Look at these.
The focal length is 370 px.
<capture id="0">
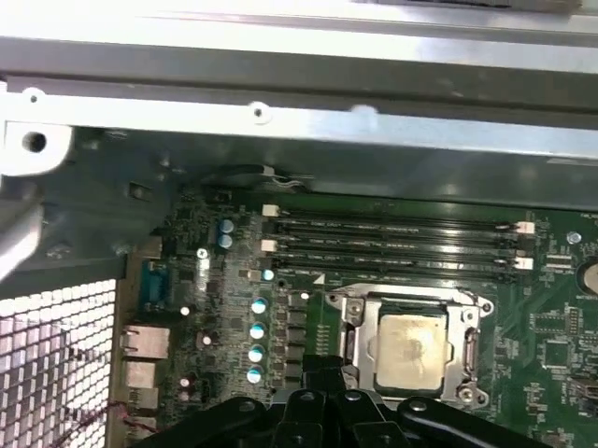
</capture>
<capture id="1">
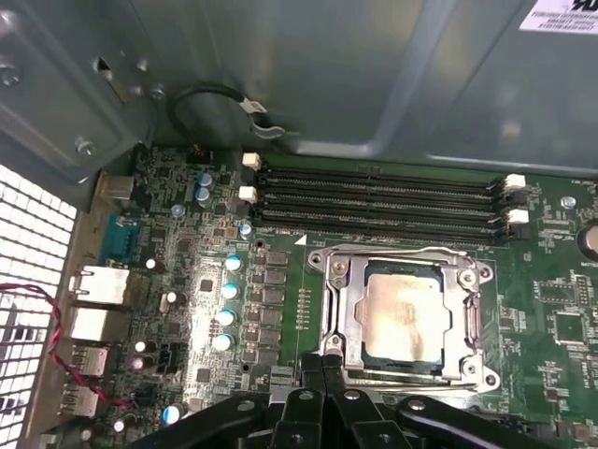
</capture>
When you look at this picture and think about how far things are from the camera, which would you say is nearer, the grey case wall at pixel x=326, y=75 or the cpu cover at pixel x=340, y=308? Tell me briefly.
The closer one is the grey case wall.
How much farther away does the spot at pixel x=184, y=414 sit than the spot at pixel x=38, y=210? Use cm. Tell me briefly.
The spot at pixel x=184, y=414 is farther by 3 cm.
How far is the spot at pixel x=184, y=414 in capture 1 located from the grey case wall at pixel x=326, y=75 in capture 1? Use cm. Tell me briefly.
It's about 18 cm.
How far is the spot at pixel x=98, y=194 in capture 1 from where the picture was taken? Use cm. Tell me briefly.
19 cm.
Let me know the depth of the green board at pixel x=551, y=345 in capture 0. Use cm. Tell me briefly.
22 cm.
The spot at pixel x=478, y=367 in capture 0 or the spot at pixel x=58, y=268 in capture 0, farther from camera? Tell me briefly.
It would be the spot at pixel x=478, y=367 in capture 0.
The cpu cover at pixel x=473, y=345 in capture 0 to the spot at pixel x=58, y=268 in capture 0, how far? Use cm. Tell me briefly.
Straight line: 22 cm.
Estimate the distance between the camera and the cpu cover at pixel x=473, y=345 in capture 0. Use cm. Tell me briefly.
Roughly 22 cm from the viewpoint.
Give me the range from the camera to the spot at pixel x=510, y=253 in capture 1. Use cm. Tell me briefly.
Its depth is about 21 cm.
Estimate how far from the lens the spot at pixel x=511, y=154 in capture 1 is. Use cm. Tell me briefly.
Approximately 21 cm.
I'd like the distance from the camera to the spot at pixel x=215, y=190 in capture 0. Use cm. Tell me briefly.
Around 23 cm.
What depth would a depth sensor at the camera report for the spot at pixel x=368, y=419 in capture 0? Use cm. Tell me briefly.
I'd estimate 10 cm.
